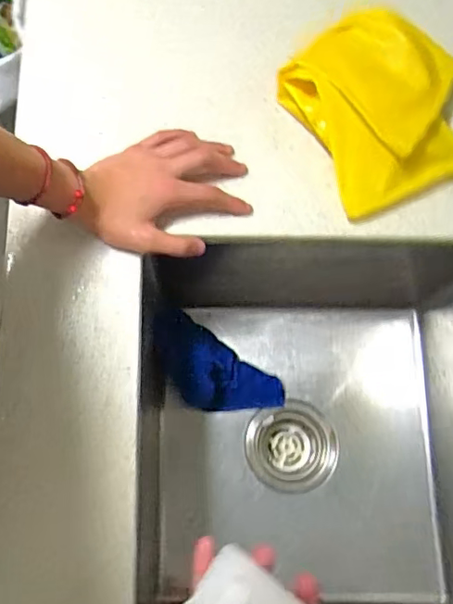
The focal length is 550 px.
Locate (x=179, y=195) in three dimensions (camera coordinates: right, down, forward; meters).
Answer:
(-0.041, -0.093, 0.478)

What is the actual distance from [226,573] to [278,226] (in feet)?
0.982

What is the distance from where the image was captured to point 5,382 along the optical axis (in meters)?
0.456

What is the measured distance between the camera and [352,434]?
0.687 metres

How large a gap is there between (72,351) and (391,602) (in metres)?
0.457

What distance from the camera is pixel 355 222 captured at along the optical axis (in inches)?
20.51

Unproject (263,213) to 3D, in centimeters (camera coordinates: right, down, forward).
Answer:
(3.4, -8.3, 52.2)

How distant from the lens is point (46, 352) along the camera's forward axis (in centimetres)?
47.1

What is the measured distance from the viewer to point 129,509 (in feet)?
1.462

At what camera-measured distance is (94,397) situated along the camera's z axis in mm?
462

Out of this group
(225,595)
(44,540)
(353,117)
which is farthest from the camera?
(353,117)

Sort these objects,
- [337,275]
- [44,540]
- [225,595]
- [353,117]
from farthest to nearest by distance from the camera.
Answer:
[337,275] → [353,117] → [44,540] → [225,595]

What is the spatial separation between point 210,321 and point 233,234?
7.85 inches

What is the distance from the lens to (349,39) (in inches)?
20.93

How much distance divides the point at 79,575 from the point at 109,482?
75 mm

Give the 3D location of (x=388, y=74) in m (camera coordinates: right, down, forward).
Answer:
(0.144, -0.203, 0.510)

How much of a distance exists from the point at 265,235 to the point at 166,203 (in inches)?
3.93

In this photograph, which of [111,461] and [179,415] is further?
[179,415]

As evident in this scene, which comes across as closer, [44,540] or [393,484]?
[44,540]

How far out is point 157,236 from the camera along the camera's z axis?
48.2 centimetres

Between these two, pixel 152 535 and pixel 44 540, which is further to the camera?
pixel 152 535

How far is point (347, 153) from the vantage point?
1.711 ft

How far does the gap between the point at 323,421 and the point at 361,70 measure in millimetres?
399
